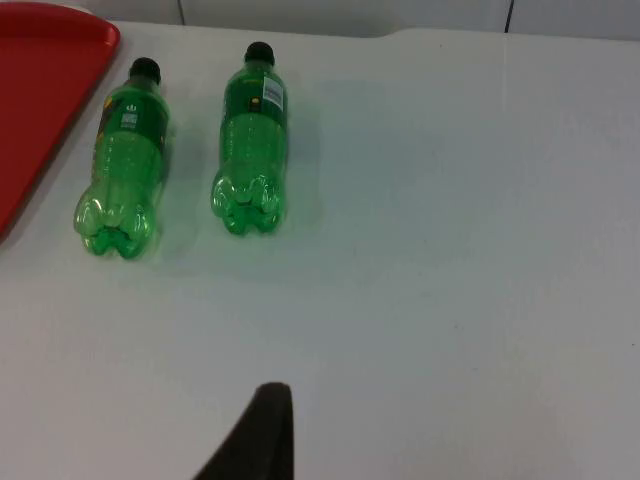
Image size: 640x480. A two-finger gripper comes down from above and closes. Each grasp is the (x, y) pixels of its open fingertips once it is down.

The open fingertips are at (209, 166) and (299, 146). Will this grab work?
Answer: Yes

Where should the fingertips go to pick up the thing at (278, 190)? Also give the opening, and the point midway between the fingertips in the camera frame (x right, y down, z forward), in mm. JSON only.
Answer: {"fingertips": [[210, 146], [298, 145]], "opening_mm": 79, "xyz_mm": [-58, -101, 554]}

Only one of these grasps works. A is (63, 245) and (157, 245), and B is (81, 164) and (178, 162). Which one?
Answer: B

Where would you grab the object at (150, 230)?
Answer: [[93, 140], [176, 138]]

